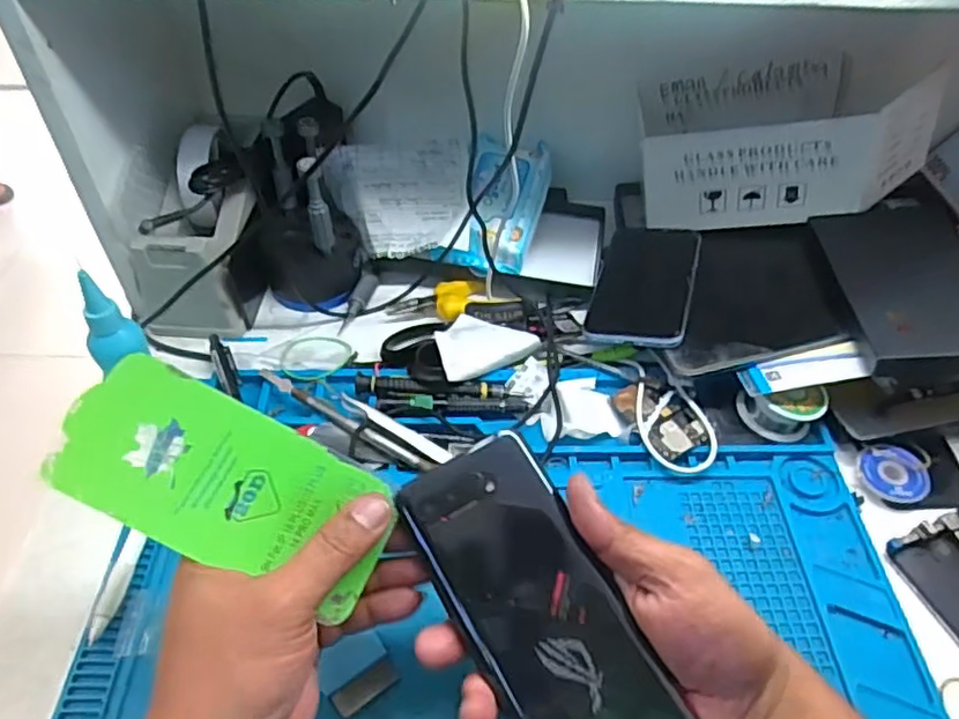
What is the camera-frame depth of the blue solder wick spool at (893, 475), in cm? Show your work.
Edges: (857, 476), (930, 476)
True size across the line of sight ≈ 5.0 cm
Apparent size = 930 - 857 = 73 px
Focal length ≈ 700 px
Depth = focal length × true size / apparent size = 700 × 5.0 / 73 = 47.9 cm
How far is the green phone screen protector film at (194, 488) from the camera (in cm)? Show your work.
Edges: (73, 404), (377, 561)
True size across the line of sight ≈ 16.5 cm
Apparent size = √((377 - 73)² + (561 - 404)²) = 342 px
Depth = focal length × true size / apparent size = 700 × 16.5 / 342 = 33.8 cm
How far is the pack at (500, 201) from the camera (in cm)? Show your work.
Edges: (542, 141), (506, 273)
True size across the line of sight ≈ 11.8 cm
Apparent size = √((542 - 506)² + (273 - 141)²) = 137 px
Depth = focal length × true size / apparent size = 700 × 11.8 / 137 = 60.3 cm
